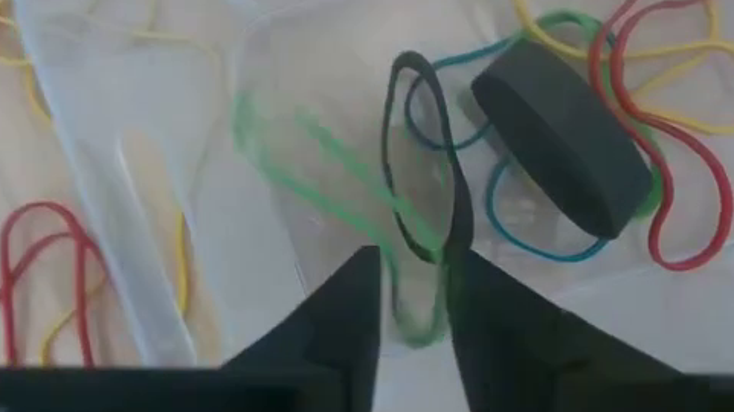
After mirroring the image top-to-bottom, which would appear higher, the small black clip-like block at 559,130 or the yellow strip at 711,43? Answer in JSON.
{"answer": "the small black clip-like block"}
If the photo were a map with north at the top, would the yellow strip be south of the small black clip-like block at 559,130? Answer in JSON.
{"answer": "no"}
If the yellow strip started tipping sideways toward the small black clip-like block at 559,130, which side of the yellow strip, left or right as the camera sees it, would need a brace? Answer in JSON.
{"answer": "left"}
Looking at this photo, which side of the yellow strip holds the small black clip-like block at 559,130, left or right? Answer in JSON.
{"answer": "left"}
